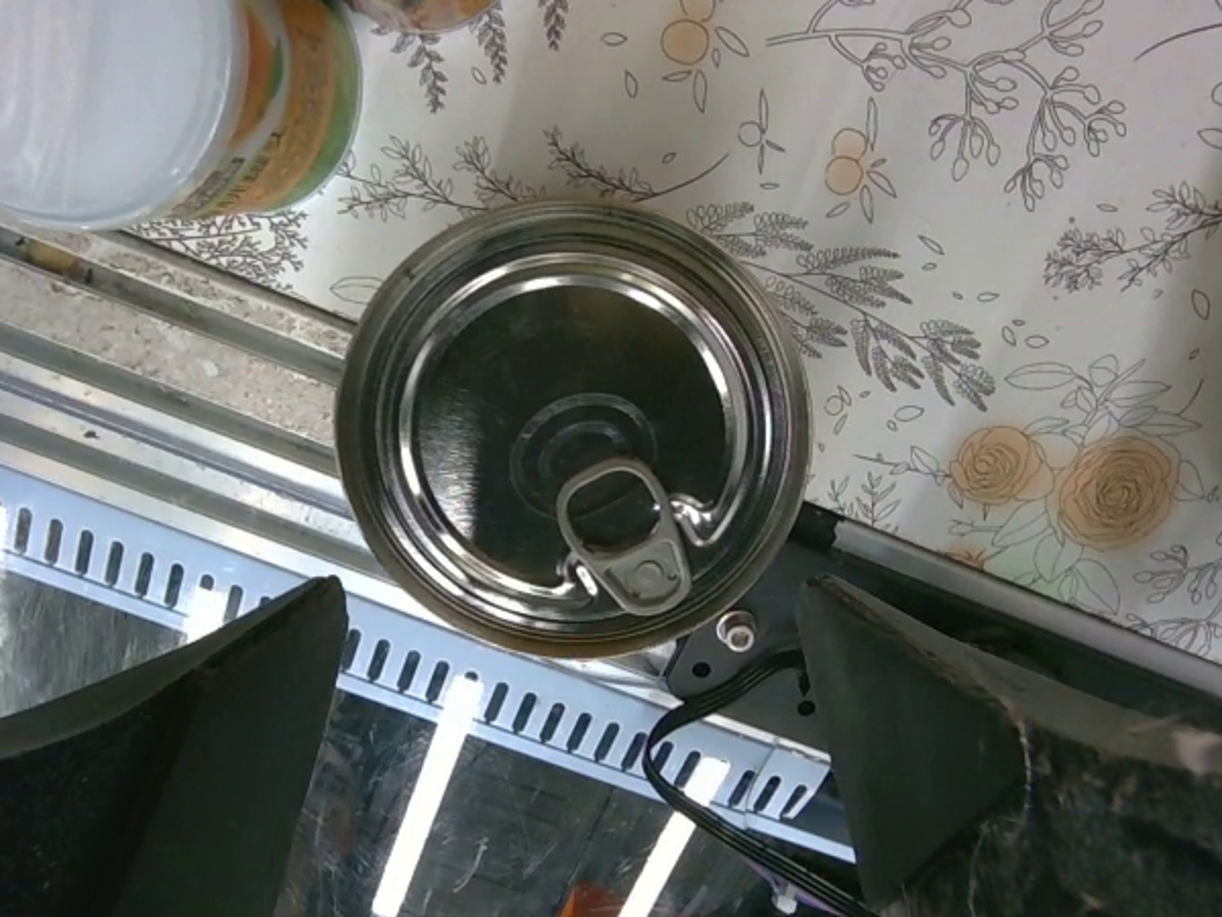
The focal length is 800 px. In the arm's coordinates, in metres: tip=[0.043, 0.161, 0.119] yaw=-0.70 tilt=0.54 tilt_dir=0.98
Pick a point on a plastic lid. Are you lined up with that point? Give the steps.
Plastic lid: pixel (70, 113)
Where the gripper would land: (576, 584)
Error right in the picture ≈ -0.097 m
Error up in the picture ≈ 0.087 m
Picture right, in the arm's axes = (cos(yaw), sin(yaw)) = (cos(-0.70), sin(-0.70)) = (0.765, -0.644)
Picture up, in the arm's axes = (-sin(yaw), cos(yaw)) = (0.644, 0.765)
Move = error right * picture right + error up * picture up = -0.097 * (0.765, -0.644) + 0.087 * (0.644, 0.765) = (-0.018, 0.129) m
Goal = tip + move = (0.043, 0.161) + (-0.018, 0.129) = (0.025, 0.290) m
Distance to move = sqrt((-0.018)^2 + 0.129^2) = 0.130 m
Lined up (within 0.02 m)? 0.130 >= 0.02, so no
